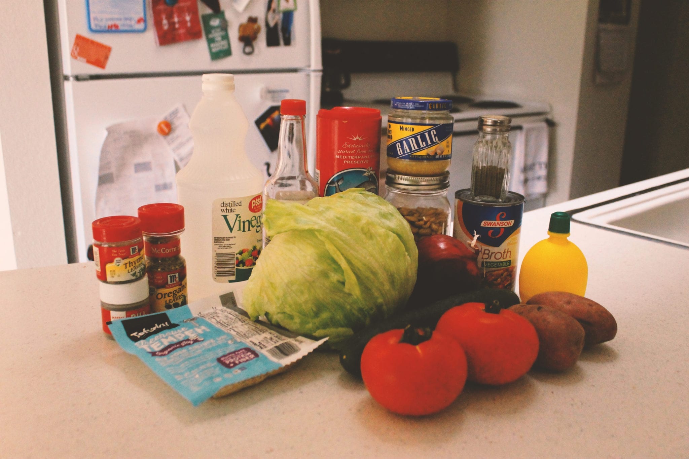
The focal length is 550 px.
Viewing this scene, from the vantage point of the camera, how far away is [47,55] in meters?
1.65

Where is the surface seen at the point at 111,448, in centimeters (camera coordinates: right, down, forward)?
(-21, 20, 50)

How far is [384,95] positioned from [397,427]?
260 cm

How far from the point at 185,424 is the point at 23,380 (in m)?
0.21

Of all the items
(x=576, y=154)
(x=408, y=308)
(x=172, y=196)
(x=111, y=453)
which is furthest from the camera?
(x=576, y=154)

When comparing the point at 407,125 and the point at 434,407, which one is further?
the point at 407,125

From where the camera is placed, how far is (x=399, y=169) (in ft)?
2.66

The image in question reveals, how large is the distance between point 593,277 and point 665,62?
9.65 feet

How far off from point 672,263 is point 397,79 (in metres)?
2.22

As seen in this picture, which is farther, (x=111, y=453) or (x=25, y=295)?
(x=25, y=295)

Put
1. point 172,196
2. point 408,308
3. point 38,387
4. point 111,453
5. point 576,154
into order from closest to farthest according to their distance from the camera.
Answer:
point 111,453, point 38,387, point 408,308, point 172,196, point 576,154

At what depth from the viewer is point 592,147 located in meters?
3.02

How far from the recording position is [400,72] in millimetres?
3012

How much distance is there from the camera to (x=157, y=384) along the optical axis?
0.61m

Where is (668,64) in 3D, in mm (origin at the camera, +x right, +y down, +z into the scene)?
(1913, -974, 3238)

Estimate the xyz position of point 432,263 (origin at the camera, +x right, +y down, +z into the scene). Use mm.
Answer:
(117, 45, 736)

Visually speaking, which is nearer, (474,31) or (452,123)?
(452,123)

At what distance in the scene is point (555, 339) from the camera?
2.05 feet

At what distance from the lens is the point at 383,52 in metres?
2.90

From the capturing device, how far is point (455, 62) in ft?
10.7

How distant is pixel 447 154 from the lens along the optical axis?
31.2 inches

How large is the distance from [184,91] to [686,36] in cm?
290

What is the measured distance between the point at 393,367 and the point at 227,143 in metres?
0.44
